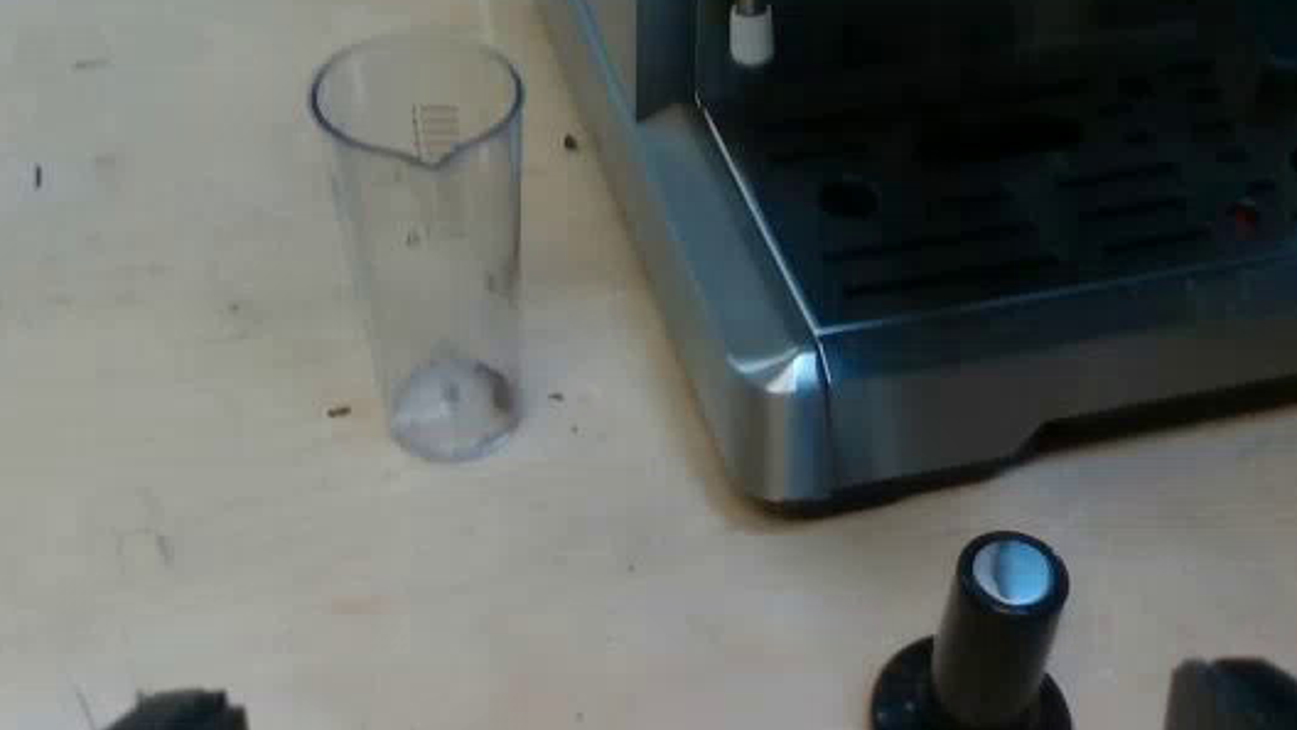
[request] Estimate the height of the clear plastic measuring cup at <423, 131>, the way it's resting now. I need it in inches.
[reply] ~4.4 inches
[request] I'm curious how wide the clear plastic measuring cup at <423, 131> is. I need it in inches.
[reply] ~1.7 inches
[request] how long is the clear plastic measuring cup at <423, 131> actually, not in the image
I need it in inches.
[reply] ~4.6 inches
